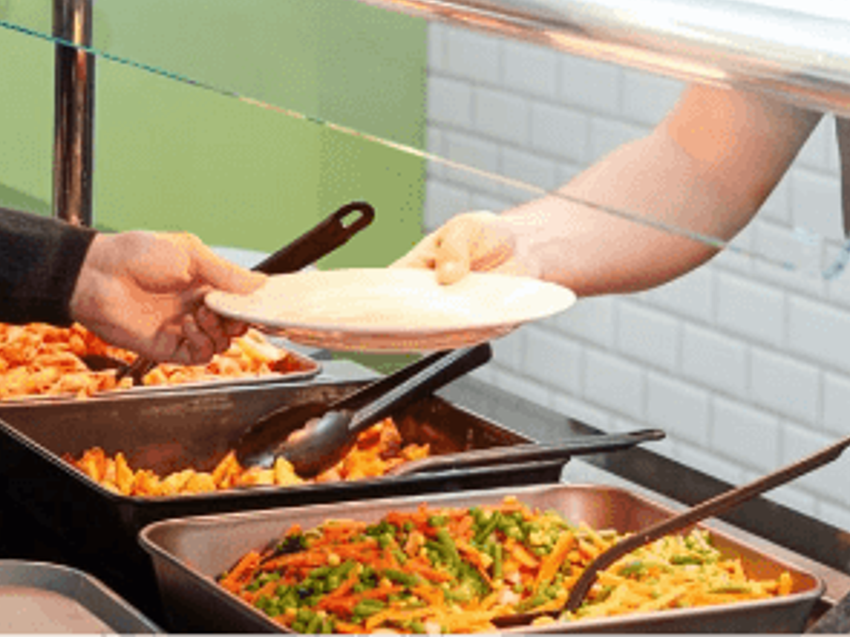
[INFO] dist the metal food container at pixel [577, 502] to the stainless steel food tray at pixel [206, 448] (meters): 0.3
